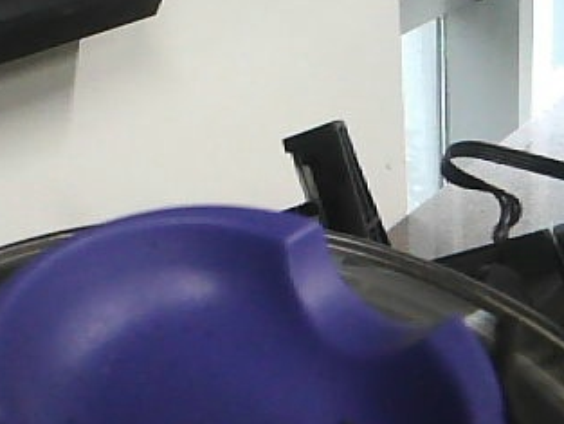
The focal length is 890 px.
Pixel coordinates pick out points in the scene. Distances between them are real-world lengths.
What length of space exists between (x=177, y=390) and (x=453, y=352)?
32 mm

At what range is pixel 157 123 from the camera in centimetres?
59.4

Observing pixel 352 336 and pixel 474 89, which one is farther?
pixel 474 89

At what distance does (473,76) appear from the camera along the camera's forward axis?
1.737 metres

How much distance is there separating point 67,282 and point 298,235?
0.030 metres

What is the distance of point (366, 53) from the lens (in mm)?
790

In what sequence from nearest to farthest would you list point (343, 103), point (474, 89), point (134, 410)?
1. point (134, 410)
2. point (343, 103)
3. point (474, 89)

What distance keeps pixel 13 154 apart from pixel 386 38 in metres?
0.420

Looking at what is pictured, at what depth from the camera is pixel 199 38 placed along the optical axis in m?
0.607

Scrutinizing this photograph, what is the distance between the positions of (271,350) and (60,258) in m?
0.029

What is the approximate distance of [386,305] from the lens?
19.5 centimetres

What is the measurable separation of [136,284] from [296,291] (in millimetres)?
21

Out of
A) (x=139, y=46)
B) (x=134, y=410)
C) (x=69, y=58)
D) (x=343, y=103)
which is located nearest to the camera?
(x=134, y=410)

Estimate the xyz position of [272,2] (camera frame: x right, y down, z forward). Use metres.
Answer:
(-0.006, -0.158, 0.664)

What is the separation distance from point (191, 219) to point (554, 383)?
48 millimetres

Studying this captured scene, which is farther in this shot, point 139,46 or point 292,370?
point 139,46

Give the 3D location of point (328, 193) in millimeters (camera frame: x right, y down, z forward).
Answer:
(15, -6, 280)

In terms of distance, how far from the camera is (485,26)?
169.3 cm

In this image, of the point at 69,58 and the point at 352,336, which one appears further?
the point at 69,58

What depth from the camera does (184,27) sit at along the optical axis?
592 millimetres

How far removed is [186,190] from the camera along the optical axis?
634mm

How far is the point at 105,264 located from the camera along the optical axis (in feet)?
0.374

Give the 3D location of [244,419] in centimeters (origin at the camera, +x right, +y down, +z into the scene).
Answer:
(-0.4, 2.4, 10.6)
